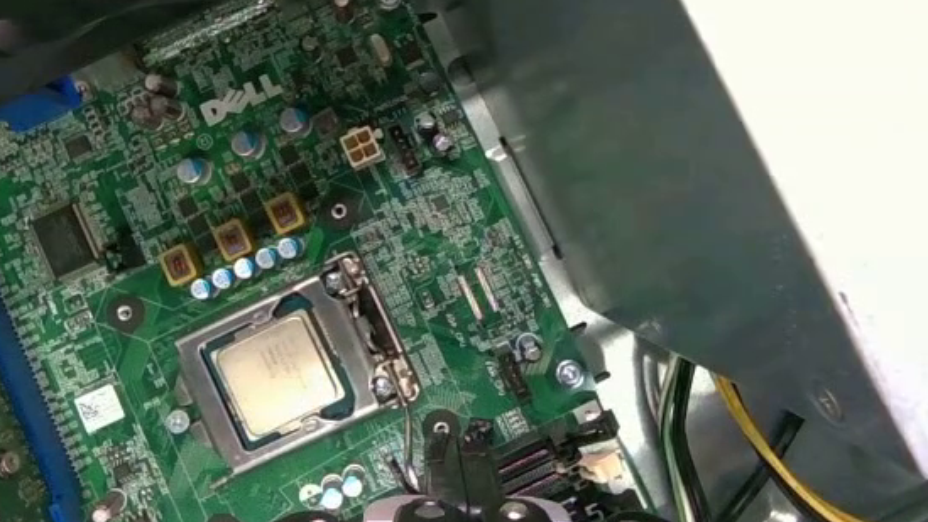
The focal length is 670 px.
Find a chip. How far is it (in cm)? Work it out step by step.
Pixel: (70, 250)
Edge pixels: (52, 211), (78, 271)
Span in the image = sqrt((78 - 52)^2 + (271 - 211)^2) = 65 px
Actual span ≈ 2.1 cm
Distance from the camera = focal length * actual span / span in the image = 670 * 2.1 / 65 = 21.6 cm
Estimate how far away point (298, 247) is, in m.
0.207
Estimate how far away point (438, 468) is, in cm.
13.2
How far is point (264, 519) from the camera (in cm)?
20.7
